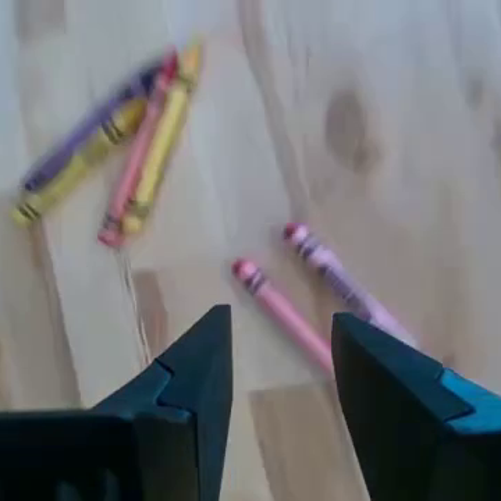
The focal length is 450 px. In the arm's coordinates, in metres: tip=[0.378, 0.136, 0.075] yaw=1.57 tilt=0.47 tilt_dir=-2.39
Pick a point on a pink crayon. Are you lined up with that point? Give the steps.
Pink crayon: pixel (277, 305)
Going straight down, the gripper lands at: (340, 293)
Gap right in the picture ~ -0.026 m
Gap up in the picture ~ -0.005 m
Picture right, in the arm's axes = (cos(yaw), sin(yaw)) = (cos(1.57), sin(1.57)) = (0.001, 1.000)
Picture up, in the arm's axes = (-sin(yaw), cos(yaw)) = (-1.000, 0.001)
Move = gap right * picture right + gap up * picture up = -0.026 * (0.001, 1.000) + (-0.005) * (-1.000, 0.001) = (0.005, -0.026) m
Target = tip + move = (0.378, 0.136) + (0.005, -0.026) = (0.383, 0.110) m
Distance to move = sqrt(0.005**2 + (-0.026)**2) = 0.026 m
Lined up (within 0.02 m)? 0.026 >= 0.02, so no
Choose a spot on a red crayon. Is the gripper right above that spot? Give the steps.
Red crayon: pixel (110, 237)
Going straight down, the gripper lands at: (340, 293)
Gap right in the picture ~ -0.107 m
Gap up in the picture ~ 0.023 m
Picture right, in the arm's axes = (cos(yaw), sin(yaw)) = (cos(1.57), sin(1.57)) = (0.001, 1.000)
Picture up, in the arm's axes = (-sin(yaw), cos(yaw)) = (-1.000, 0.001)
Move = gap right * picture right + gap up * picture up = -0.107 * (0.001, 1.000) + 0.023 * (-1.000, 0.001) = (-0.023, -0.107) m
Target = tip + move = (0.378, 0.136) + (-0.023, -0.107) = (0.355, 0.029) m
Distance to move = sqrt((-0.023)**2 + (-0.107)**2) = 0.109 m
Lined up (within 0.02 m)? 0.109 >= 0.02, so no
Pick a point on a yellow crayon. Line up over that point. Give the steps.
Yellow crayon: pixel (169, 125)
Going straight down, the gripper lands at: (340, 293)
Gap right in the picture ~ -0.075 m
Gap up in the picture ~ 0.073 m
Picture right, in the arm's axes = (cos(yaw), sin(yaw)) = (cos(1.57), sin(1.57)) = (0.001, 1.000)
Picture up, in the arm's axes = (-sin(yaw), cos(yaw)) = (-1.000, 0.001)
Move = gap right * picture right + gap up * picture up = -0.075 * (0.001, 1.000) + 0.073 * (-1.000, 0.001) = (-0.073, -0.075) m
Target = tip + move = (0.378, 0.136) + (-0.073, -0.075) = (0.305, 0.061) m
Distance to move = sqrt((-0.073)**2 + (-0.075)**2) = 0.105 m
Lined up before moving (within 0.02 m)? 0.105 >= 0.02, so no
